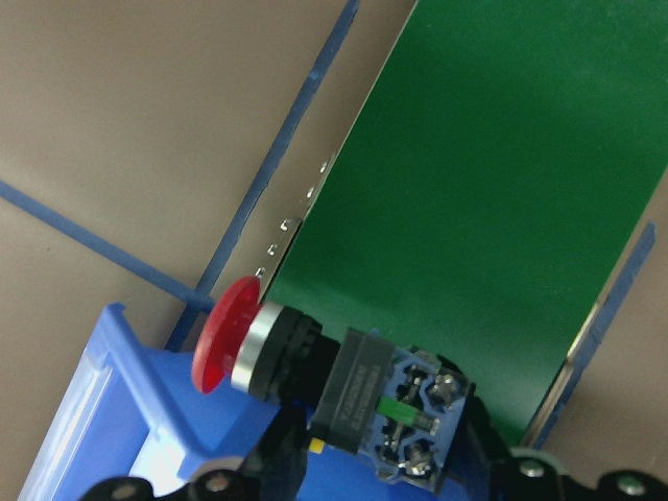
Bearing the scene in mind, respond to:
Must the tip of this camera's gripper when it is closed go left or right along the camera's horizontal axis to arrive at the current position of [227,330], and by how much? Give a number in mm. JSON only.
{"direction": "left", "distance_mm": 47}

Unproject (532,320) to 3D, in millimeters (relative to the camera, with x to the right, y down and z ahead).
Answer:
(96, 34, 237)

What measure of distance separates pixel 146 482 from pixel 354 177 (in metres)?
0.173

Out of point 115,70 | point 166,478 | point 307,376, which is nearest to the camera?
point 307,376

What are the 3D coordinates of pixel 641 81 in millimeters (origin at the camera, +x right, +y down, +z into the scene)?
(151, -85, 239)

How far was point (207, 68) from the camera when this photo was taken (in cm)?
32.4

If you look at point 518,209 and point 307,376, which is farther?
point 518,209

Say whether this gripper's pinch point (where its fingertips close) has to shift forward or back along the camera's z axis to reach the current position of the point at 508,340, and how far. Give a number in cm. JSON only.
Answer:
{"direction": "forward", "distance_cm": 7.8}

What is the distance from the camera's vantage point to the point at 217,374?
0.489 feet

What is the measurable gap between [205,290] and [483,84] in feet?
0.698

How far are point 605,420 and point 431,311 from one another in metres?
0.169

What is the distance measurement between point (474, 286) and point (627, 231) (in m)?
0.078

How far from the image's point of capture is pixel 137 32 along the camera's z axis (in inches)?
12.83

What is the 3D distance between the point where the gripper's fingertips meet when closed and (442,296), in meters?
0.097

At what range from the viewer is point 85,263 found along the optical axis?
330mm

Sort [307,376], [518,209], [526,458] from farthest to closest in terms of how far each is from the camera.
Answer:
[518,209] > [307,376] > [526,458]

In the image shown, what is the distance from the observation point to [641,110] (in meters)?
0.239

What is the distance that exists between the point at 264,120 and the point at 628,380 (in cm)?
29.4

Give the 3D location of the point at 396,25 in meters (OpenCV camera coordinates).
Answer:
(0.039, -0.149, 0.317)

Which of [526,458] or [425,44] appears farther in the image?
[425,44]

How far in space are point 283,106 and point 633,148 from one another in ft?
0.674

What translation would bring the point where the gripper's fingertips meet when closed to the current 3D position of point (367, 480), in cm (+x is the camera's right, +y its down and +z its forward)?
(0.3, 5.4, 7.5)

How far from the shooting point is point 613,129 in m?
0.239

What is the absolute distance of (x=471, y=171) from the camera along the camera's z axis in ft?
0.795

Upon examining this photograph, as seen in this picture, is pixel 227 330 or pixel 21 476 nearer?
pixel 227 330

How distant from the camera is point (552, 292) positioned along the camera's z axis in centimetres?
23.7

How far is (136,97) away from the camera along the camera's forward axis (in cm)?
32.6
